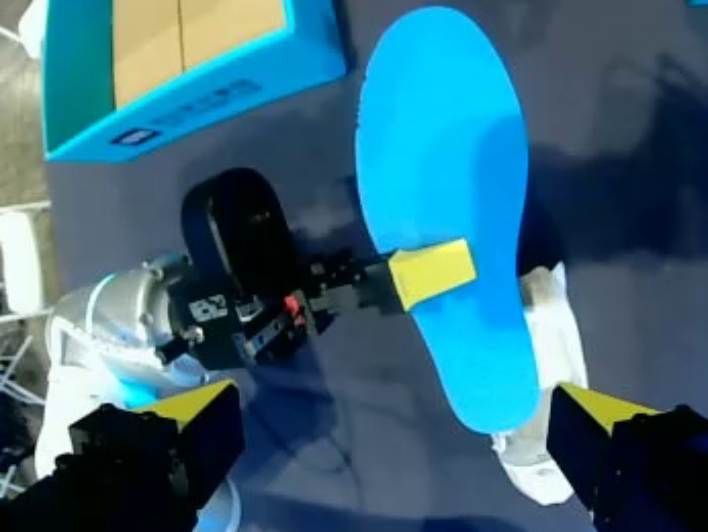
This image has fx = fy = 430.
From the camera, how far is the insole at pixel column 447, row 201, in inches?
8.4 inches, roughly.
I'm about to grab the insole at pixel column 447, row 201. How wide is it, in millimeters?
roughly 80 millimeters
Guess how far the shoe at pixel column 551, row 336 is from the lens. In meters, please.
Looks like 0.372 meters.
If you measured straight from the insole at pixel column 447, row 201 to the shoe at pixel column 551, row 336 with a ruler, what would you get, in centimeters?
Around 22.6 centimeters.
